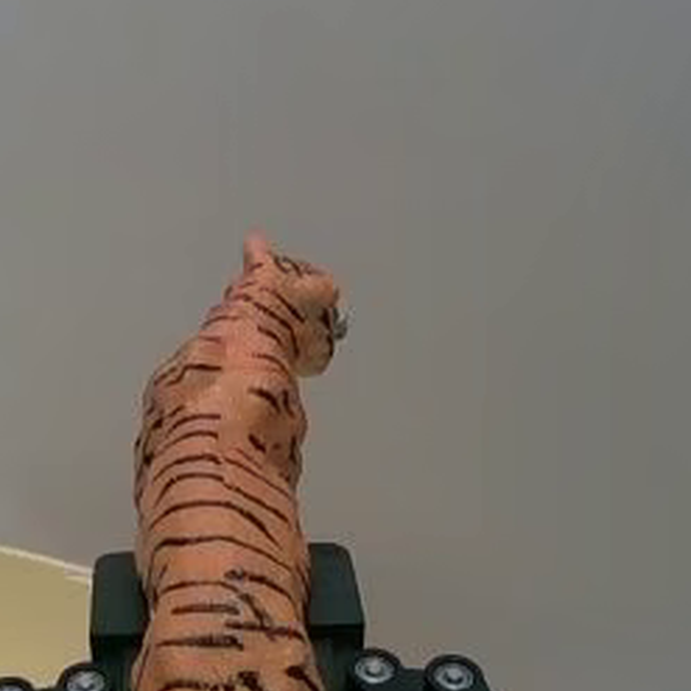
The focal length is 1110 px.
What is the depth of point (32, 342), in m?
0.388
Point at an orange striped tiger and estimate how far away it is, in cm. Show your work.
Pixel: (228, 686)
Opposite edges: (139, 518), (298, 528)
Span in pixels = √((298 − 139)² + (528 − 518)²) = 159 px
Real span ≈ 2.2 cm
Depth = focal length × real span ÷ span in pixels = 1110 × 2.2 ÷ 159 = 15.4 cm
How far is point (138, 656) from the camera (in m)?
0.153
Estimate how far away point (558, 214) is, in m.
0.282
